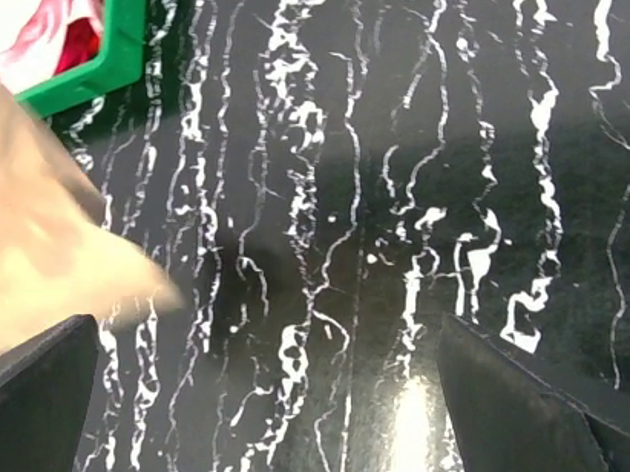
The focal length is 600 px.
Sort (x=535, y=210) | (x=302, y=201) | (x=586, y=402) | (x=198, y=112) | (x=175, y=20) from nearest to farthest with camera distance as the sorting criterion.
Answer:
(x=586, y=402)
(x=535, y=210)
(x=302, y=201)
(x=198, y=112)
(x=175, y=20)

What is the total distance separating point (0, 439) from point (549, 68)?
1.360ft

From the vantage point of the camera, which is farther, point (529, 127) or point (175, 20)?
point (175, 20)

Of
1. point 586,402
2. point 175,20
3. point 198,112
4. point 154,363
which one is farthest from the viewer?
point 175,20

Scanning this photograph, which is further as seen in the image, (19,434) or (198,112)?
(198,112)

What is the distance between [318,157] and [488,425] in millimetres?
395

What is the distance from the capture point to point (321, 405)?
0.450 meters

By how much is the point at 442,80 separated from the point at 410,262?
0.457 feet

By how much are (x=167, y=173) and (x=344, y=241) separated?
21.3cm

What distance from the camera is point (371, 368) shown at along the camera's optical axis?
43.6 centimetres

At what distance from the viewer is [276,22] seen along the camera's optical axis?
0.556 m

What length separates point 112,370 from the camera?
0.567 meters

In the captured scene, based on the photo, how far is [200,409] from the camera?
1.655ft

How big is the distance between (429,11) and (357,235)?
0.183m

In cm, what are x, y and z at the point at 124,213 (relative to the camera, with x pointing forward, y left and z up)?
(60.5, 19.5, 2.3)

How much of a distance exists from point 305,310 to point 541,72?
24.0 centimetres

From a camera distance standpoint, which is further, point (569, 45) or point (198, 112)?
point (198, 112)

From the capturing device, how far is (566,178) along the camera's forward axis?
15.69 inches

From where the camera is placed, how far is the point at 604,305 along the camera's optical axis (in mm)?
371

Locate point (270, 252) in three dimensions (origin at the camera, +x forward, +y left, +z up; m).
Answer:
(0.503, 0.038, -0.014)

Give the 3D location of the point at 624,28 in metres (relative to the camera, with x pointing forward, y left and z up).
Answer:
(0.401, -0.198, 0.133)

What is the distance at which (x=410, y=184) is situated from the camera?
1.485 ft

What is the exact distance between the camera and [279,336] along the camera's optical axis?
18.93 inches
